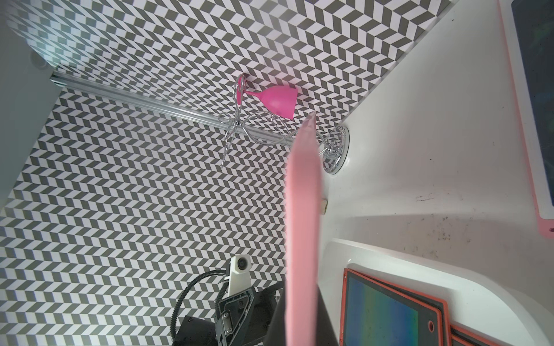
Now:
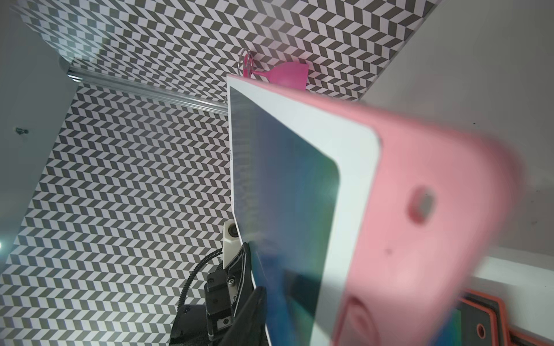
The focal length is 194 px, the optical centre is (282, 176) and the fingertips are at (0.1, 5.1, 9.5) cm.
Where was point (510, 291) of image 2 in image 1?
[452, 294]
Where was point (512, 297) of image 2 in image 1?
[453, 299]
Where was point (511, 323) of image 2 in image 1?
[453, 320]
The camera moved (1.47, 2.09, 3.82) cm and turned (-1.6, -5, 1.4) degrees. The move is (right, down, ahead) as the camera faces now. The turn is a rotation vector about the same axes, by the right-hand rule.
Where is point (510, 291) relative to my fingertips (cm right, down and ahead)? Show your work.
Match in image 1: (452, 294)
Lens distortion: small
With the camera's turn undone = (452, 294) rotated by (1.6, 5, -1.4) degrees = (484, 292)
Disparity in x = 484 - 510 = -26 px
Pixels from centre = 484 - 282 = 202 px
Depth = (focal length · move right - pixels from centre · move ahead) / disparity = (194 · 1.47 - 202 · 3.82) / (-26) = (285.18 - 771.64) / (-26) = -486.46 / (-26) = 18.7 cm
Right of the camera ≈ 22.1 cm
Down from the camera ≈ 10.4 cm
Offset = (right, down, depth) - fingertips = (22.1, 10.4, 18.7) - (0.1, 5.1, 9.5) = (22.0, 5.3, 9.2) cm
If I closed now, would that point be between the fingertips? no
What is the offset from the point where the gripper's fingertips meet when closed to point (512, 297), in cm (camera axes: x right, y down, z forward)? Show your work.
Match in image 1: (453, 299)
Lens distortion: small
With the camera's turn undone = (453, 299) rotated by (1.6, 5, -1.4) degrees = (485, 297)
Disparity in x = 485 - 512 = -27 px
Pixels from centre = 485 - 282 = 203 px
Depth = (focal length · move right - pixels from centre · move ahead) / disparity = (194 · 1.47 - 203 · 3.82) / (-27) = (285.18 - 775.46) / (-27) = -490.28 / (-27) = 18.2 cm
Right of the camera ≈ 21.6 cm
Down from the camera ≈ 10.7 cm
Offset = (right, down, depth) - fingertips = (21.6, 10.7, 18.2) - (0.1, 5.1, 9.5) = (21.5, 5.6, 8.7) cm
If I closed now, would that point be between the fingertips? no
